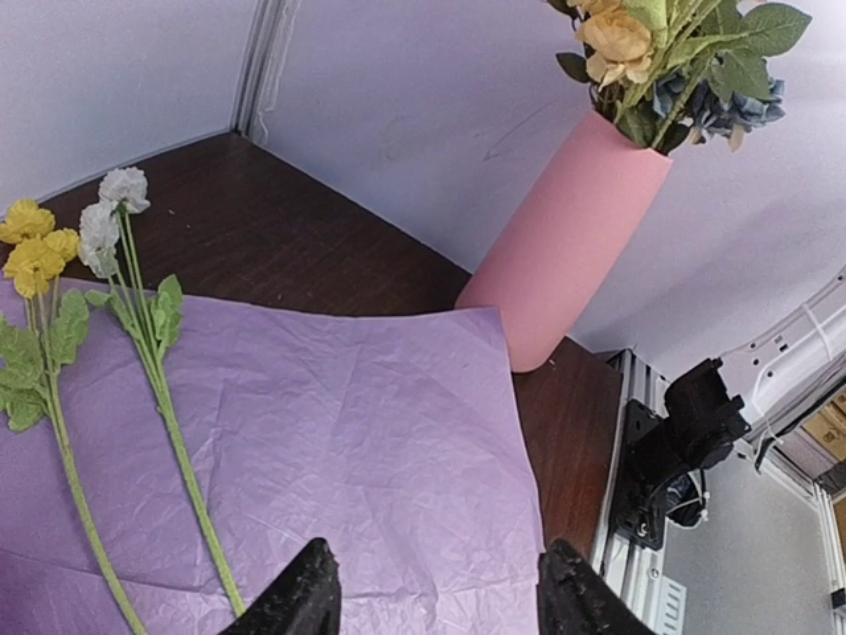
Question: Is the tissue paper @ (370, 450) leftwards compared to the claw? Answer yes or no.
Answer: yes

Question: How far must the end effector move forward until its tips are level with the tissue paper @ (370, 450)?
Answer: 8 inches

